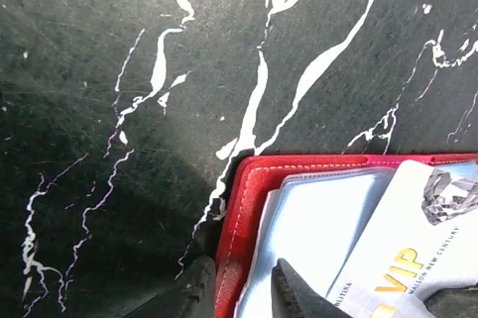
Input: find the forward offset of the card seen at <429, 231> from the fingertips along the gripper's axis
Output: 1.9cm
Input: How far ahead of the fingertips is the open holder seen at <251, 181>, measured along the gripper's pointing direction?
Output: 1.3cm
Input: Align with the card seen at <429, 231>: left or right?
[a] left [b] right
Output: b
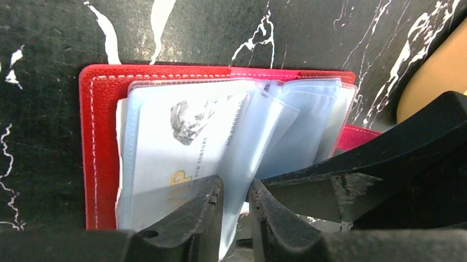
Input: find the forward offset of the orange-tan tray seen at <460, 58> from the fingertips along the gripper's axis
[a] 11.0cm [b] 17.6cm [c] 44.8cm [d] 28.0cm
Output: a
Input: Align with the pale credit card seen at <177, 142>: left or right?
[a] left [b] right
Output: a
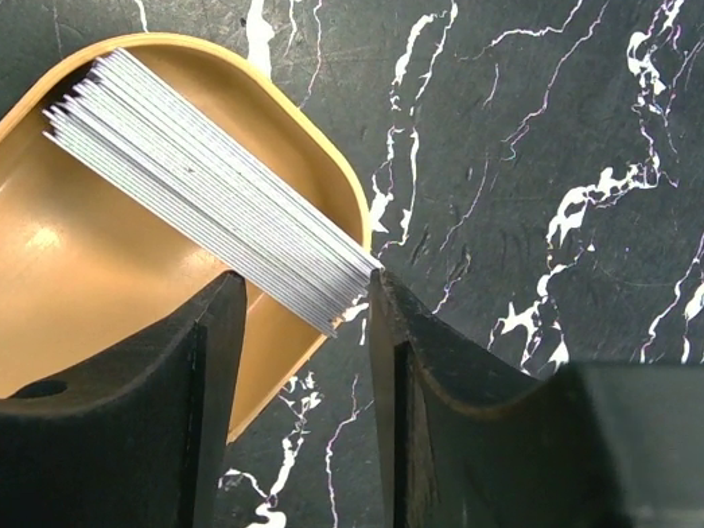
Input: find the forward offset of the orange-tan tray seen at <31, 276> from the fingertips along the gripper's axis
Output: 1.7cm
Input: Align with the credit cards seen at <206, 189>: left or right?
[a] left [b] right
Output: a
